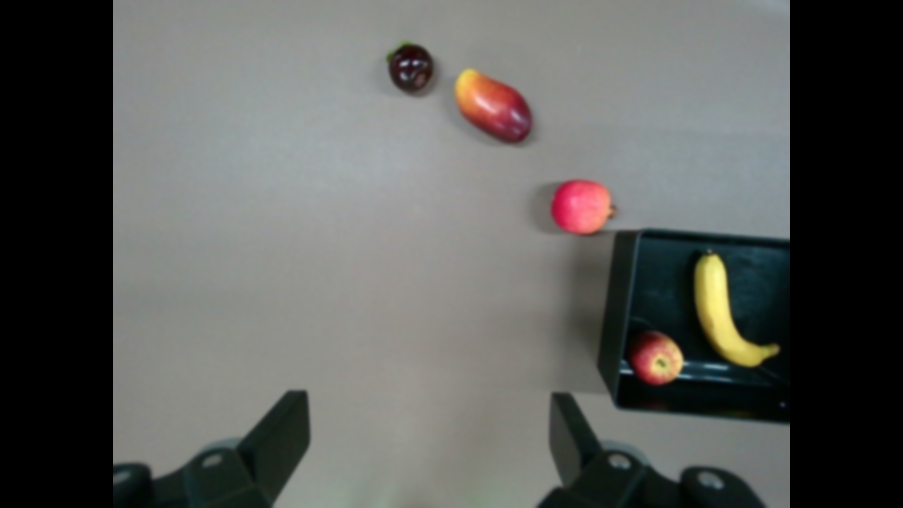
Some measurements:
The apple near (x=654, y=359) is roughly 7.0 cm across.
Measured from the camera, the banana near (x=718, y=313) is 56.5 cm away.
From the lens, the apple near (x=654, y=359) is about 56.0 cm away.
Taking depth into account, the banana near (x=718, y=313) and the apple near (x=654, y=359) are 11.0 cm apart.
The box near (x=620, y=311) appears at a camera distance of 55.1 cm.
